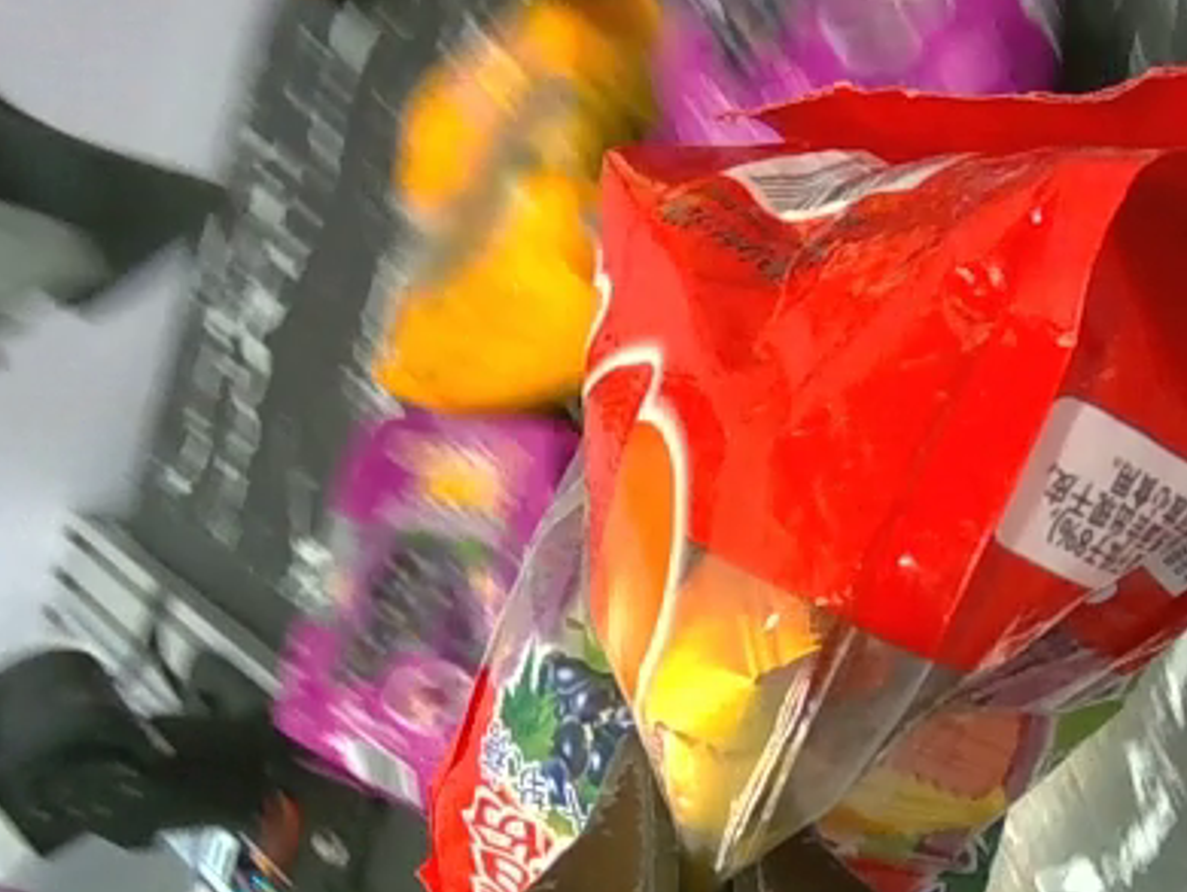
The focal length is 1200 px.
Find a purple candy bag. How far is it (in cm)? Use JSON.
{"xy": [439, 506], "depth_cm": 50.7}
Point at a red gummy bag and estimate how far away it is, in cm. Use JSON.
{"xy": [972, 385], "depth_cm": 9.8}
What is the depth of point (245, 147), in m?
0.731
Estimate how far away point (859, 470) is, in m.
0.100
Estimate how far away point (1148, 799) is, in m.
0.357
